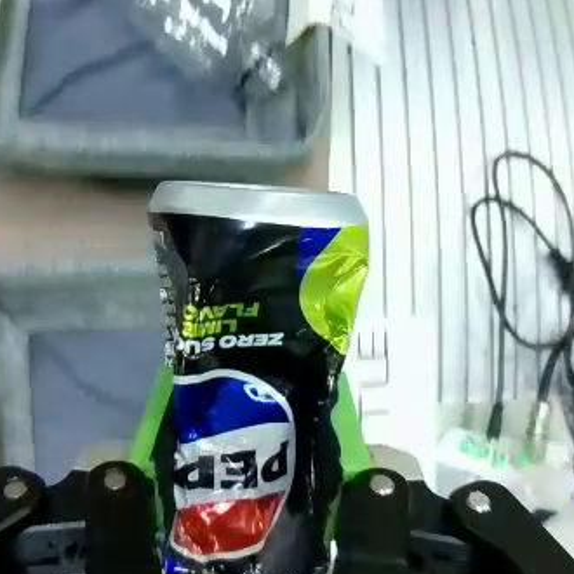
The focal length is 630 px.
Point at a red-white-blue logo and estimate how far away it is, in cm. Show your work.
Pixel: (233, 456)
Edge pixels: (173, 463), (293, 465)
Apparent size = sqrt((293 - 173)^2 + (465 - 463)^2) = 120 px
Real size: about 2.6 cm
Depth = focal length * real size / apparent size = 630 * 2.6 / 120 = 13.7 cm
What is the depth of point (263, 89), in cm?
43.7
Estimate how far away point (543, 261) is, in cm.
60.3
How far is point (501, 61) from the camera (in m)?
0.639
